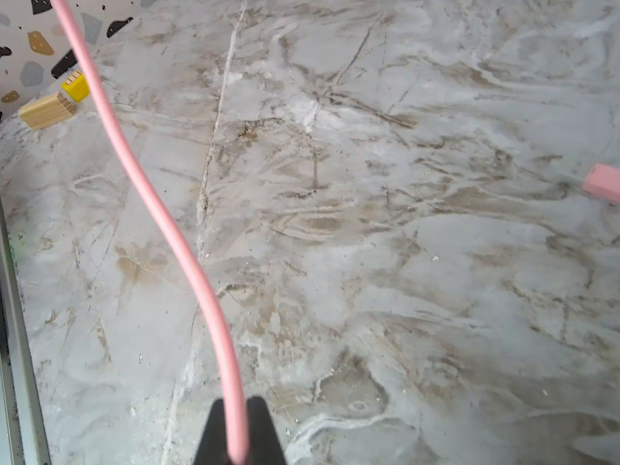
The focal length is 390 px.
Q1. Pick the nearer of the surface at (448,239) and the wooden block near (48,110). Answer in a sentence.
A1. Out of the surface at (448,239) and the wooden block near (48,110), closest to the camera is the surface at (448,239).

Q2. Tell me the distance from the viewpoint to the plug near (612,187). Answer in a sentence.
A2. The range from the camera to the plug near (612,187) is 250 mm.

Q3. What's the camera depth reading for the surface at (168,82)? Answer in a sentence.
A3. Seen from the camera, the surface at (168,82) lies at a depth of 403 mm.

Q4. How far off is the surface at (86,334) from whoever took this picture? Answer in a sentence.
A4. The estimated depth of the surface at (86,334) from the camera is 275 mm.

Q5. So is the surface at (71,175) further from the camera than 200 mm, would you say?
A5. Yes.

Q6. what depth is the surface at (181,329) at
Answer in a sentence.
A6. The depth of the surface at (181,329) is 261 mm.

Q7. As seen in the photo, which lies farther from the camera: the surface at (566,458) or the surface at (269,337)? Answer in a sentence.
A7. From the camera's viewpoint, the farther of the surface at (566,458) and the surface at (269,337) is the surface at (269,337).

